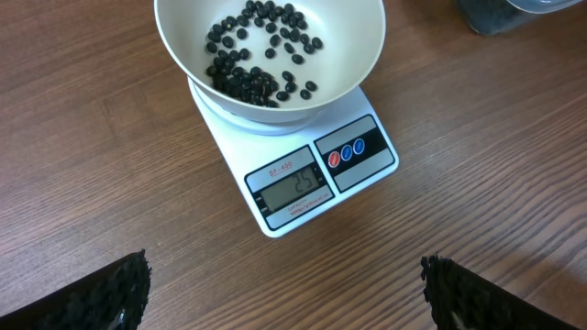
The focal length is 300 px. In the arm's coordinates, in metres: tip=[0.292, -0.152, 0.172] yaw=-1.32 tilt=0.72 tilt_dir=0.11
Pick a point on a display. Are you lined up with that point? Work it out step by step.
Display: at (300, 182)
Where the gripper would land if lowered straight down: (268, 253)
Error right in the picture ~ 0.026 m
Error up in the picture ~ 0.062 m
Picture right, in the arm's axes = (cos(yaw), sin(yaw)) = (cos(-1.32), sin(-1.32)) = (0.248, -0.969)
Picture up, in the arm's axes = (-sin(yaw), cos(yaw)) = (0.969, 0.248)
Move = error right * picture right + error up * picture up = 0.026 * (0.248, -0.969) + 0.062 * (0.969, 0.248) = (0.067, -0.010) m
Goal = tip + move = (0.292, -0.152) + (0.067, -0.010) = (0.359, -0.162) m
Distance to move = sqrt(0.067**2 + (-0.010)**2) = 0.068 m
Lined up (within 0.02 m)? 0.068 >= 0.02, so no
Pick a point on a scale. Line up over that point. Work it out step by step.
Scale: at (304, 163)
Where the gripper would land if lowered straight down: (268, 253)
Error right in the picture ~ 0.030 m
Error up in the picture ~ 0.081 m
Picture right, in the arm's axes = (cos(yaw), sin(yaw)) = (cos(-1.32), sin(-1.32)) = (0.248, -0.969)
Picture up, in the arm's axes = (-sin(yaw), cos(yaw)) = (0.969, 0.248)
Move = error right * picture right + error up * picture up = 0.030 * (0.248, -0.969) + 0.081 * (0.969, 0.248) = (0.086, -0.009) m
Goal = tip + move = (0.292, -0.152) + (0.086, -0.009) = (0.378, -0.161) m
Distance to move = sqrt(0.086**2 + (-0.009)**2) = 0.086 m
Lined up before the move (within 0.02 m)? 0.086 >= 0.02, so no
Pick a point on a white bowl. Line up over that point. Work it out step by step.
White bowl: at (345, 21)
Where the gripper would land if lowered straight down: (268, 253)
Error right in the picture ~ 0.060 m
Error up in the picture ~ 0.202 m
Picture right, in the arm's axes = (cos(yaw), sin(yaw)) = (cos(-1.32), sin(-1.32)) = (0.248, -0.969)
Picture up, in the arm's axes = (-sin(yaw), cos(yaw)) = (0.969, 0.248)
Move = error right * picture right + error up * picture up = 0.060 * (0.248, -0.969) + 0.202 * (0.969, 0.248) = (0.211, -0.008) m
Goal = tip + move = (0.292, -0.152) + (0.211, -0.008) = (0.503, -0.160) m
Distance to move = sqrt(0.211**2 + (-0.008)**2) = 0.211 m
Lined up before the move (within 0.02 m)? 0.211 >= 0.02, so no
